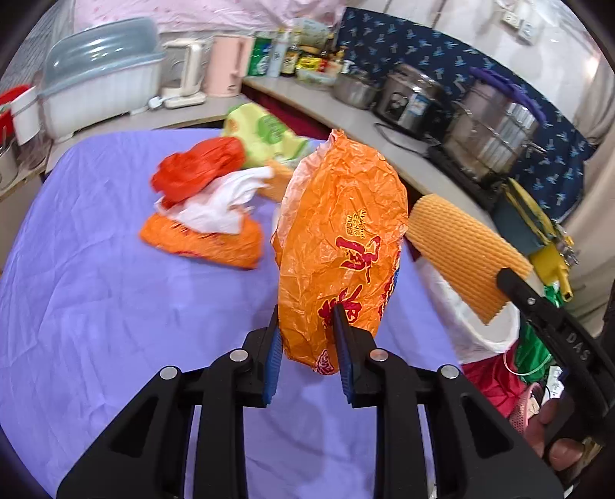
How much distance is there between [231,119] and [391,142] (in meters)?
0.496

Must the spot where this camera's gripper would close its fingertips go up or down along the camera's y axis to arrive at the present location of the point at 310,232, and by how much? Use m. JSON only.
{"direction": "up", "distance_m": 0.042}

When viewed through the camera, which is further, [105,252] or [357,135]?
[357,135]

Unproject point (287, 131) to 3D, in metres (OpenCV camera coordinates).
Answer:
(-0.035, -0.193, 0.352)

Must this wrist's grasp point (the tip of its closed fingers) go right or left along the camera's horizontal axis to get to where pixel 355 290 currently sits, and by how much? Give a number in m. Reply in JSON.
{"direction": "right", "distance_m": 0.024}

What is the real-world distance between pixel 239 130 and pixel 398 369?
382 mm

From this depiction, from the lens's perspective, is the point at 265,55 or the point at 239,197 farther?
the point at 265,55

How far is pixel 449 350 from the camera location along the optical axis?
0.935 feet

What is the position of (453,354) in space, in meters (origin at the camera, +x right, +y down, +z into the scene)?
(0.219, 0.159, 0.283)

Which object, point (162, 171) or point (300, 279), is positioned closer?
point (300, 279)

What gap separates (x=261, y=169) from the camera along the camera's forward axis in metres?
0.292

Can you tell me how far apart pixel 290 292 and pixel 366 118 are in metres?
0.834

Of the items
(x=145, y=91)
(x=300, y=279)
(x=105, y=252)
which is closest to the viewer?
(x=300, y=279)

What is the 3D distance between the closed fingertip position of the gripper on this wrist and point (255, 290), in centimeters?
13.5

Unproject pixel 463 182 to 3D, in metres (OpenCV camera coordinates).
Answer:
(0.477, -0.204, 0.593)

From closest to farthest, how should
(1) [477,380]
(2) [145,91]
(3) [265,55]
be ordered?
(2) [145,91] → (1) [477,380] → (3) [265,55]

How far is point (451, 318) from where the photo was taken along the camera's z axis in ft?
0.988

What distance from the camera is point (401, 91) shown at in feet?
2.192

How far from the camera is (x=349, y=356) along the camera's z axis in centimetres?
7.8

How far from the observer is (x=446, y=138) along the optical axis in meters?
0.614

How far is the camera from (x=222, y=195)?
0.251 metres

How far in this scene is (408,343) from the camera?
10.71 inches

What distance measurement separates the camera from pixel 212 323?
212 millimetres

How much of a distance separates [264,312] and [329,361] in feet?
0.450

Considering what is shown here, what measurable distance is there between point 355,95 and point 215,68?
1.741ft

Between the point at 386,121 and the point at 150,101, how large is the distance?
81.6 centimetres

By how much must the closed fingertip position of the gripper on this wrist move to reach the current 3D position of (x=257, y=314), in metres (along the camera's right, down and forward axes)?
(-0.053, 0.034, 0.104)
